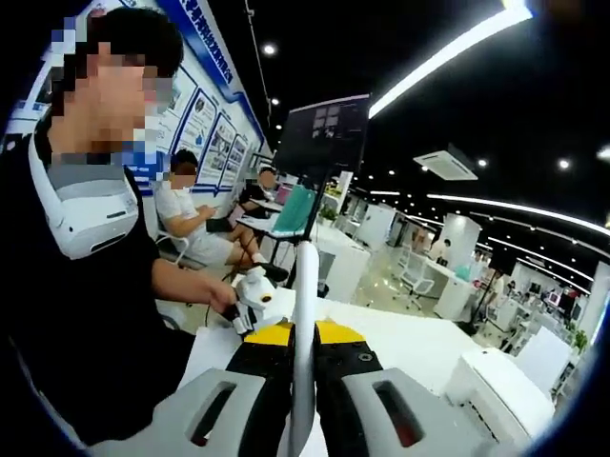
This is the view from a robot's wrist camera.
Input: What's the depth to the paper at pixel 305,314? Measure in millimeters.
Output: 100
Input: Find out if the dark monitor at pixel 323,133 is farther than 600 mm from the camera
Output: yes
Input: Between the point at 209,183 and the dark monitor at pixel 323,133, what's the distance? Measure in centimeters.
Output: 262.4
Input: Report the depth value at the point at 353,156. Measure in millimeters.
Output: 739
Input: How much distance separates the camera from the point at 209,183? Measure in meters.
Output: 2.911
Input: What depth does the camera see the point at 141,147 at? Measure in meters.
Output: 1.111
